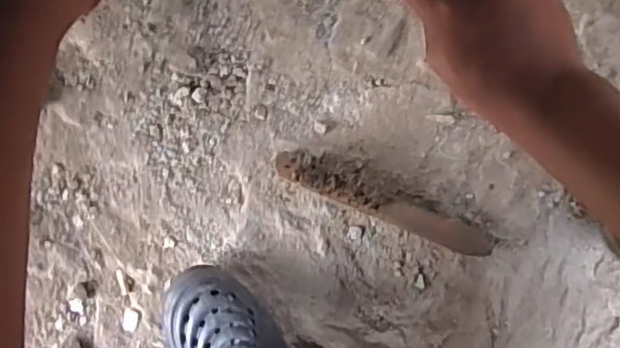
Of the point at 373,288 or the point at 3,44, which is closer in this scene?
the point at 3,44

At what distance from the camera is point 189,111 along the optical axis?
27.36 inches

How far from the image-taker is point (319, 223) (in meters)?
0.683

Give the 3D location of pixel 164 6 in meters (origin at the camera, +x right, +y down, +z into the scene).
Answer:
(-0.157, -0.180, 0.682)

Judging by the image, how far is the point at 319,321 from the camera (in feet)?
2.248

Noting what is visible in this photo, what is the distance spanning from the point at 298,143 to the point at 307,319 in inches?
7.56

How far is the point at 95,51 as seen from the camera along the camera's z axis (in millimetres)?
705

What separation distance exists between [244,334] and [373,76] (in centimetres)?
29.8

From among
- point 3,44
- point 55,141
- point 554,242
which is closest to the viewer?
point 3,44

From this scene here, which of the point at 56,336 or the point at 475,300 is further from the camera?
the point at 56,336

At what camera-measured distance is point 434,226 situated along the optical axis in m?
0.650

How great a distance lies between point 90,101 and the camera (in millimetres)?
717

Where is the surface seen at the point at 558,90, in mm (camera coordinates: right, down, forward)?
(144, -48, 366)

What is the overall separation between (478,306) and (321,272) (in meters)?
0.170

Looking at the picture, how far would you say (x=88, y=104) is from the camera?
2.355 ft

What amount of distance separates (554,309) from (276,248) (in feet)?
0.986

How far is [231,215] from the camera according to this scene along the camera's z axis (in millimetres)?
695

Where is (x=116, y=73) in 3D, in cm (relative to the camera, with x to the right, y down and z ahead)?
(-21.6, -11.2, 70.5)

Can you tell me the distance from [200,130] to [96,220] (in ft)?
0.545

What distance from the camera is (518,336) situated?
66.7cm

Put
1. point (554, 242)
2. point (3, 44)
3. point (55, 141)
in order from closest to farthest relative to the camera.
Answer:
point (3, 44) → point (554, 242) → point (55, 141)

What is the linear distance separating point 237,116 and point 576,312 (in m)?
0.414
